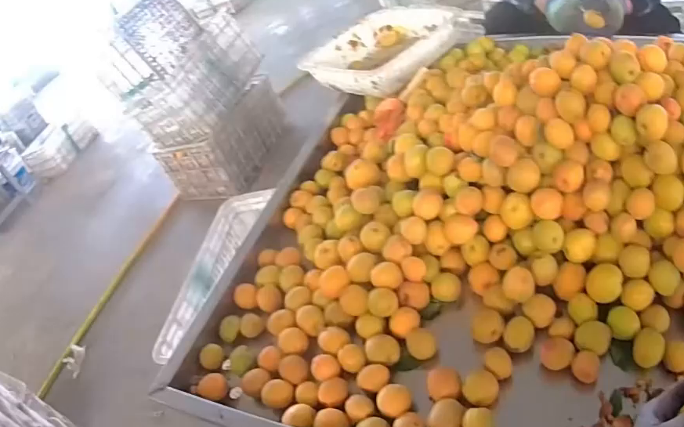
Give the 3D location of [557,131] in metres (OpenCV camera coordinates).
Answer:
(0.290, -0.116, 0.594)

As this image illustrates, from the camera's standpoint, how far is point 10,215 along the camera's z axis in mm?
2926

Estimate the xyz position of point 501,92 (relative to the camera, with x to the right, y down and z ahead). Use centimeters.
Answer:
(23.8, -18.2, 67.2)

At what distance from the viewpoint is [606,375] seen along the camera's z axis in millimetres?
497

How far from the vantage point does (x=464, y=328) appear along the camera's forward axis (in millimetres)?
604

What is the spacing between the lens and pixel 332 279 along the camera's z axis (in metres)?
0.686

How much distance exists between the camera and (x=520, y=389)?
53.5 centimetres

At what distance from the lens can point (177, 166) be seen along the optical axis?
1.815 metres

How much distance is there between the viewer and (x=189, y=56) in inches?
64.50

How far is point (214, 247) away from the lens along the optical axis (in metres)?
1.190

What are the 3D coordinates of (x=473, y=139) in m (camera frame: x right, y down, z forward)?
(0.196, -0.113, 0.697)

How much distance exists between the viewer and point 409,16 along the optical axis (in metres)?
1.242
